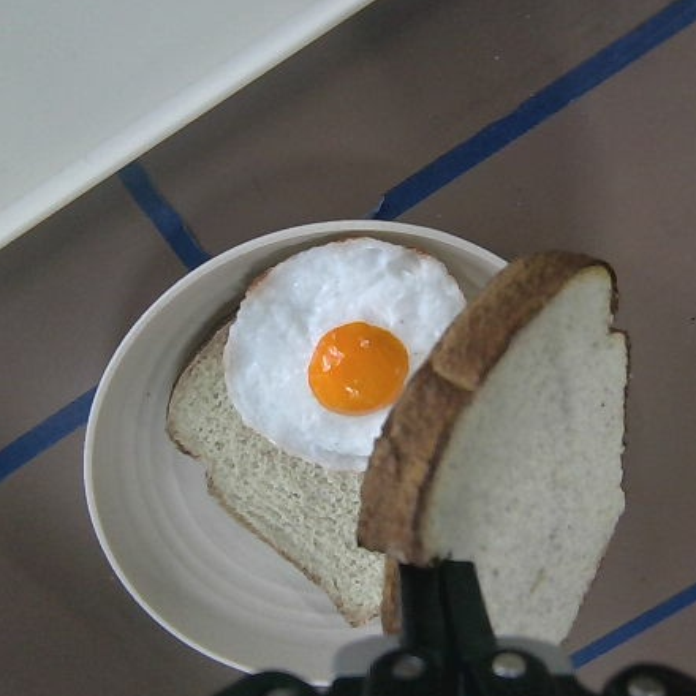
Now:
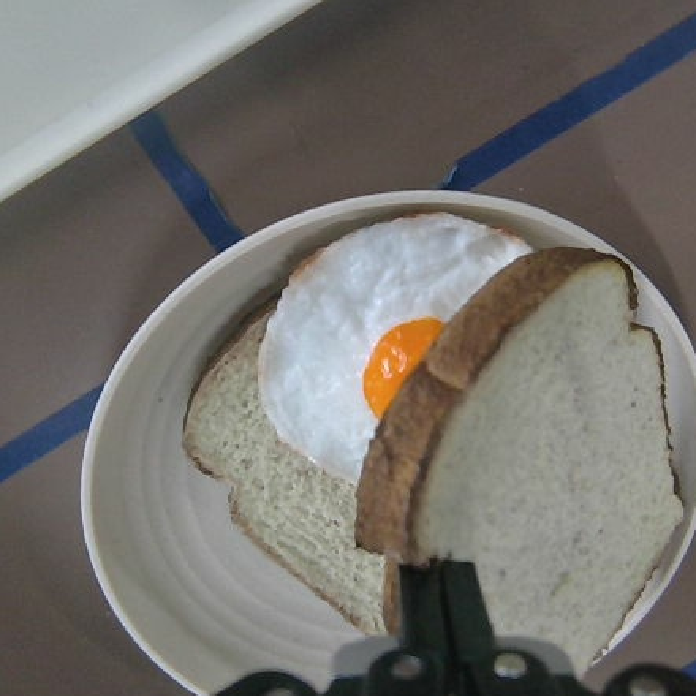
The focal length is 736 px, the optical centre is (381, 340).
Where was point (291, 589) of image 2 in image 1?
[264, 554]
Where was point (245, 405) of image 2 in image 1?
[216, 397]
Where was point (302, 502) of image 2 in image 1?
[267, 477]
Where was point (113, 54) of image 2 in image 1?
[102, 118]
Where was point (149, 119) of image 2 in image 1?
[134, 167]
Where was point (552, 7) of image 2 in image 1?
[455, 67]
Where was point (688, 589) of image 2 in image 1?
[614, 555]
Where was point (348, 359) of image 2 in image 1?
[296, 357]
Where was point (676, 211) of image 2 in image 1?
[573, 229]
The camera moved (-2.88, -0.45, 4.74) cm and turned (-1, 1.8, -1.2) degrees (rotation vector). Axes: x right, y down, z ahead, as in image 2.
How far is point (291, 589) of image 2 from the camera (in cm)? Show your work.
Same point in image 1: (264, 554)
Lens distortion: small
Corrected for the turn = (264, 554) rotated by (1, -1.8, 1.2) degrees = (236, 539)
Disparity in x = 236 − 291 = -55 px
Pixels from centre = 236 − 381 = -145 px
Depth = (focal length × move right − pixels from centre × move ahead) / disparity = (736 × (-2.88) − (-145) × 4.74) / (-55) = (-2119.68 − (-687.3)) / (-55) = -1432.38 / (-55) = 26.0 cm
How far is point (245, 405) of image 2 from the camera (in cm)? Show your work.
Same point in image 1: (216, 397)
Lens distortion: small
Corrected for the turn = (216, 397) rotated by (1, -1.8, 1.2) degrees = (191, 381)
Disparity in x = 191 − 245 = -54 px
Pixels from centre = 191 − 381 = -190 px
Depth = (focal length × move right − pixels from centre × move ahead) / disparity = (736 × (-2.88) − (-190) × 4.74) / (-54) = (-2119.68 − (-900.6)) / (-54) = -1219.08 / (-54) = 22.6 cm
